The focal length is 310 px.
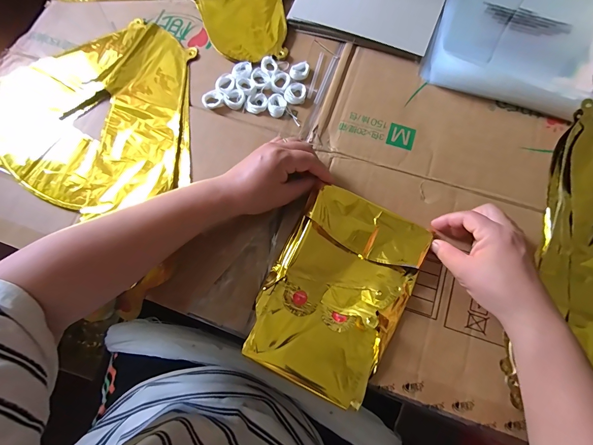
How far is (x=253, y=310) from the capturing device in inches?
13.88

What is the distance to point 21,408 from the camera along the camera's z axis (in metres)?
0.21

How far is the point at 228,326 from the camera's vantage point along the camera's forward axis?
0.35 meters

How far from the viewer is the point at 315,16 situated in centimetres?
47.5

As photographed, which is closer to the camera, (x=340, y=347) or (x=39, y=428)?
(x=39, y=428)

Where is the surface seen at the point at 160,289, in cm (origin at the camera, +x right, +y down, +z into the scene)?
(-15.6, 7.8, 35.6)

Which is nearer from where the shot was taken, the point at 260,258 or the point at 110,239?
the point at 110,239

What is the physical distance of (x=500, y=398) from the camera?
0.32 metres

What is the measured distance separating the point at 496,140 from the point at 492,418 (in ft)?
1.06

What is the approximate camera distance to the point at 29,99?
0.43 m

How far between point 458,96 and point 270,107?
25.7 centimetres

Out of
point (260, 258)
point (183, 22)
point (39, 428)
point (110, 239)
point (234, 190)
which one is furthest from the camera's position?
point (183, 22)

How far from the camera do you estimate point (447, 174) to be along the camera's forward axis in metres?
0.39

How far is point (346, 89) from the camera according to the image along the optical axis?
16.94 inches

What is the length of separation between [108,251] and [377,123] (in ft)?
1.13

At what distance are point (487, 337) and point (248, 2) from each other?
1.813 feet

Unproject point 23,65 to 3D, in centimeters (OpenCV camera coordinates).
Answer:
(-40.2, -23.1, 45.5)

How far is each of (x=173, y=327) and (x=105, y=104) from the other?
354mm

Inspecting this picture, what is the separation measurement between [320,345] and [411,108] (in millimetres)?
325

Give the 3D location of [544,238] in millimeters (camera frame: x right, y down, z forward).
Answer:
(287, 19, 358)

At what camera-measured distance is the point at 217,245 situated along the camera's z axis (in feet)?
1.21

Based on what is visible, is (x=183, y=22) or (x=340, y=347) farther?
(x=183, y=22)

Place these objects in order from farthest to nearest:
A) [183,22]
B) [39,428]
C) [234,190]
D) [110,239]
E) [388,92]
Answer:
[183,22]
[388,92]
[234,190]
[110,239]
[39,428]
